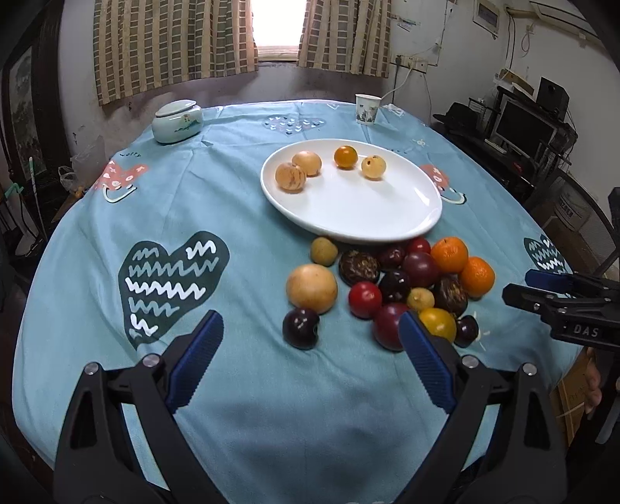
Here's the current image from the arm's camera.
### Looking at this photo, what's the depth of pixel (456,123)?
Somewhere near 1.041 m.

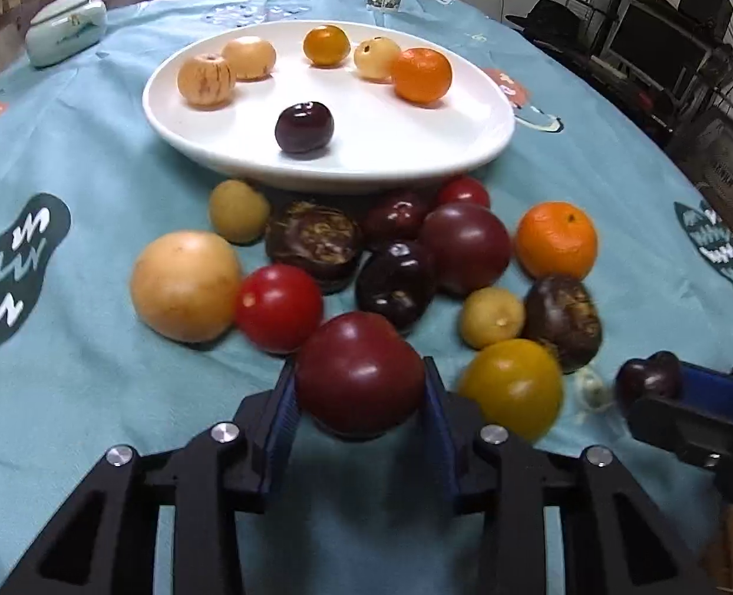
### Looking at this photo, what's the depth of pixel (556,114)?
Somewhere near 0.302 m.

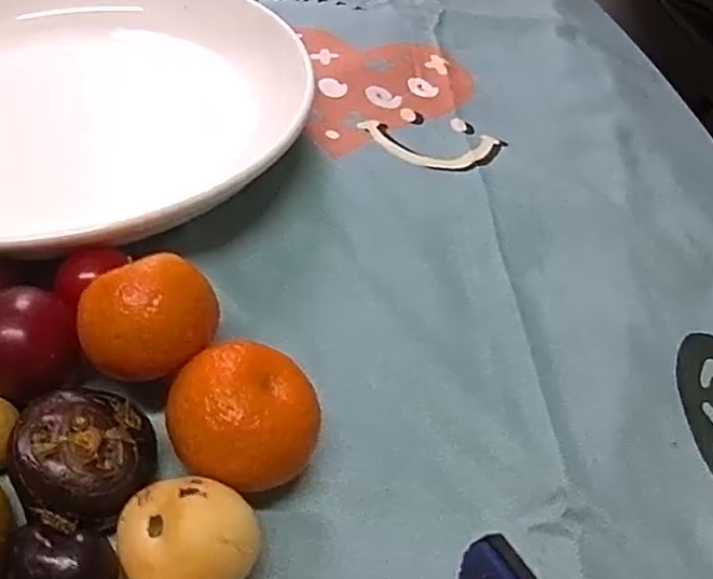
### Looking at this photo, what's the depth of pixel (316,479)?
Somewhere near 0.207 m.

